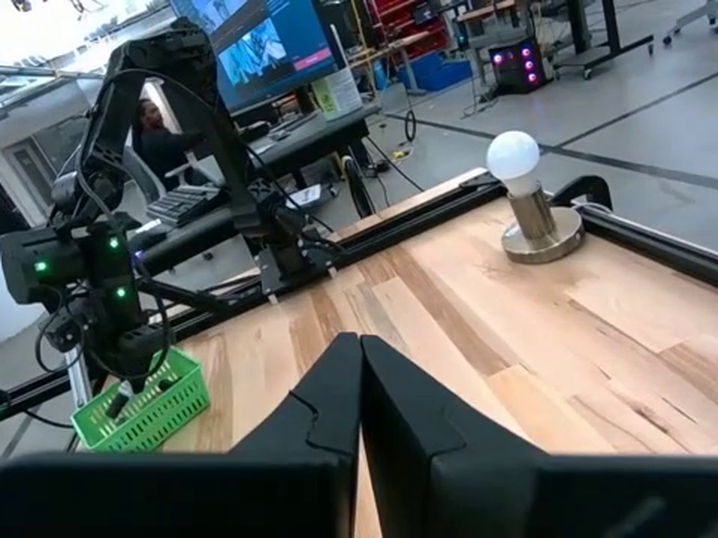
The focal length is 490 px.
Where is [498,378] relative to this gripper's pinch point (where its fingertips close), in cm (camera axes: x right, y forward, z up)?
(12.9, 35.5, -8.4)

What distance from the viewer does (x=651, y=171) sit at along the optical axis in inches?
101.50

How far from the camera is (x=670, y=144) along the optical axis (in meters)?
2.74

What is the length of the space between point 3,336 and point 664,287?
4.61 m

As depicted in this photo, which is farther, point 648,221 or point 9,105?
point 9,105

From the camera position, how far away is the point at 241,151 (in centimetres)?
70.7

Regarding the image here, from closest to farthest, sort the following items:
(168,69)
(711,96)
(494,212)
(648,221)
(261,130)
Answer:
(168,69) → (494,212) → (261,130) → (648,221) → (711,96)

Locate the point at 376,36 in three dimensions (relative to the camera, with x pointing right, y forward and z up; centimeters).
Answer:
(19.2, 580.7, 277.7)

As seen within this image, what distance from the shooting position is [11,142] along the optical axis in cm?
444.6

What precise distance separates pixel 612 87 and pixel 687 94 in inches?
30.35

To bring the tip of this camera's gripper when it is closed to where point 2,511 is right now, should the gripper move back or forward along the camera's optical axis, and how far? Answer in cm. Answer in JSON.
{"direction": "back", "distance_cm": 7.8}

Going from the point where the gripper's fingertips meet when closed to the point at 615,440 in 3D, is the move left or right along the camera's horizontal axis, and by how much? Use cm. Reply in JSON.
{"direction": "right", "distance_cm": 18.7}

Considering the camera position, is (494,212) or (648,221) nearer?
(494,212)

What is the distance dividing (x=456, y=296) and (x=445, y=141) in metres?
3.95

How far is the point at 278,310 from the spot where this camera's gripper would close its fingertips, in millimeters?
659

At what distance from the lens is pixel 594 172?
9.159 ft

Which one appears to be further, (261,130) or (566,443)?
(261,130)

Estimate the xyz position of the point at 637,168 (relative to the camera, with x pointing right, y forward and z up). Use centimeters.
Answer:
(144.4, 265.3, 52.6)

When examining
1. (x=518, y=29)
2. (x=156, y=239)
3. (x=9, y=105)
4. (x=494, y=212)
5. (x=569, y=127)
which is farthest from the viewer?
(x=518, y=29)

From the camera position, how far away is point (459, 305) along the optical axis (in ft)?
1.95

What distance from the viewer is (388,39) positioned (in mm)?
5817

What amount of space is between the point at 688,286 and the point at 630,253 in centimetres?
8.5

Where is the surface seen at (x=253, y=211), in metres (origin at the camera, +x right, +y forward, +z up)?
(-0.160, 0.718, 0.087)

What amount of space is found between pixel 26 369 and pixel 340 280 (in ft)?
11.02

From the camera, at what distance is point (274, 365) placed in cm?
62.1

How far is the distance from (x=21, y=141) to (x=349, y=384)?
18.662 feet

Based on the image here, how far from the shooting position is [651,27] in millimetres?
4574
